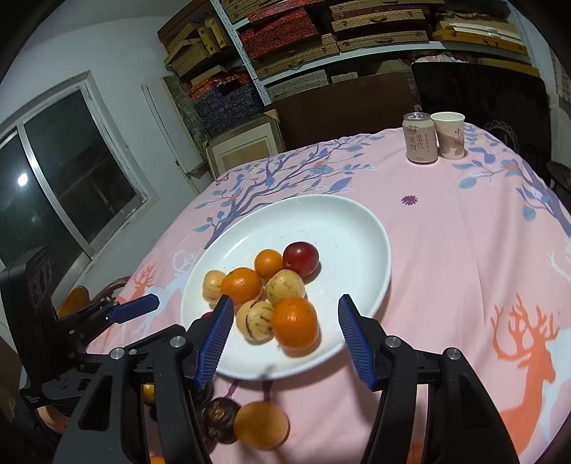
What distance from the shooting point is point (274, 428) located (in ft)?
0.391

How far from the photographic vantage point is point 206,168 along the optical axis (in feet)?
5.319

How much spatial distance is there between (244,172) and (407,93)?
1013mm

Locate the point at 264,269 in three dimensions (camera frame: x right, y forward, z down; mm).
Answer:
(-25, 242, 29)

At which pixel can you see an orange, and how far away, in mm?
(294,323), 161 mm

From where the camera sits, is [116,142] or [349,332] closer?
[349,332]

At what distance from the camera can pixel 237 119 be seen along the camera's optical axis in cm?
141.9

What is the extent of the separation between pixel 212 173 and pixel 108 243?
0.933 meters

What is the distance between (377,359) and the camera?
0.069 m

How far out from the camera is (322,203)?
30.0cm

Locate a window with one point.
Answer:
(71, 171)

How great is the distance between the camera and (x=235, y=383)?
183 millimetres

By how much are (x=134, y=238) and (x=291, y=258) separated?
1.345 m

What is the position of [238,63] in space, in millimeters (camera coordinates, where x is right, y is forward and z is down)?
(-432, 1415, -1582)

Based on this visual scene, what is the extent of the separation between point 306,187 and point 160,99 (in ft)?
5.054

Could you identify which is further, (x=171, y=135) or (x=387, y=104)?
(x=171, y=135)

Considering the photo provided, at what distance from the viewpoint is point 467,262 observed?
6.80 inches

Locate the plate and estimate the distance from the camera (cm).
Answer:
[343,228], 27.1 cm

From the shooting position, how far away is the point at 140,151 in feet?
3.722

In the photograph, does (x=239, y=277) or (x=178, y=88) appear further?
(x=178, y=88)
